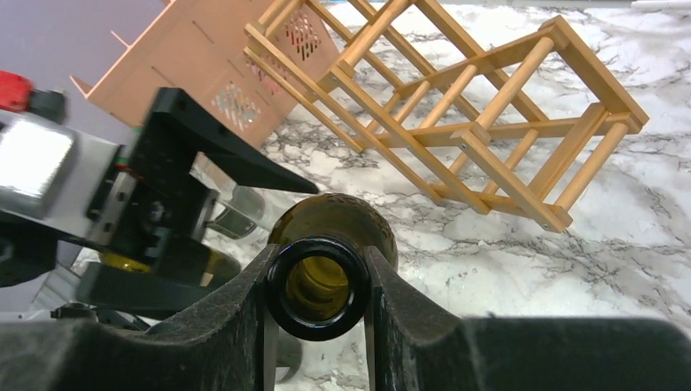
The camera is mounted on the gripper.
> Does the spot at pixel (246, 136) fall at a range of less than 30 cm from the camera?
no
